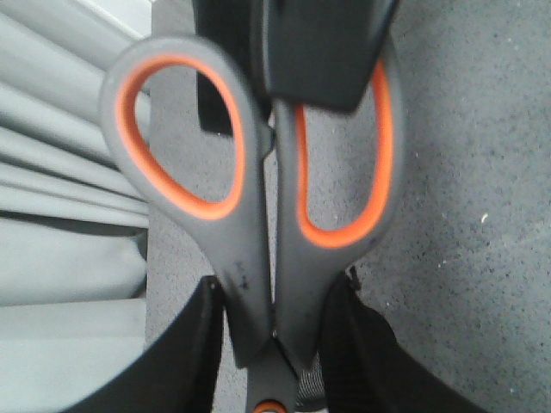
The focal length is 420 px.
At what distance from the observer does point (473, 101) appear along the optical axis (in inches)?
16.48

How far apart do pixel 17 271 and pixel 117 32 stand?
0.55 m

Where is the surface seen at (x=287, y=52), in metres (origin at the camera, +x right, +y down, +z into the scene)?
(0.003, -0.031, 0.095)

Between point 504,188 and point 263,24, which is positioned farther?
point 504,188

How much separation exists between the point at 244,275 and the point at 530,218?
13.08 inches

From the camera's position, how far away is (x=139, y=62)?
3.99 inches

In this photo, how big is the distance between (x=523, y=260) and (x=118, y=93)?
35.2cm

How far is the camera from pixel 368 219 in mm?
105

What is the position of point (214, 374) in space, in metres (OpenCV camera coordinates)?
(-0.013, 0.038, 0.089)

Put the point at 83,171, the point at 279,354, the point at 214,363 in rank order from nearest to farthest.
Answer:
the point at 214,363
the point at 279,354
the point at 83,171

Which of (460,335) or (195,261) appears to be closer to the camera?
(460,335)

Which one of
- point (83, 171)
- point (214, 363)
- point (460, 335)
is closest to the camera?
point (214, 363)

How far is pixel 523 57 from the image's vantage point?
40.3 centimetres

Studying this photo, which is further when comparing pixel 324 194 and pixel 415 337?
pixel 324 194

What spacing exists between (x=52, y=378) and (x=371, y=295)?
0.36 meters

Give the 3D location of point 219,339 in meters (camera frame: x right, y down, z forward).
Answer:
(-0.012, 0.032, 0.091)

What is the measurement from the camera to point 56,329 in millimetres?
492

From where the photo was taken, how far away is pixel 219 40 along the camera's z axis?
0.12m

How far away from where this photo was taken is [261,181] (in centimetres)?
10.4

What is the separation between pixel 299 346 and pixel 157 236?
560mm

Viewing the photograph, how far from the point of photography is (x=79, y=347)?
506 mm

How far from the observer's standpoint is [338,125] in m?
0.51

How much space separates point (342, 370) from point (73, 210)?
0.59 meters
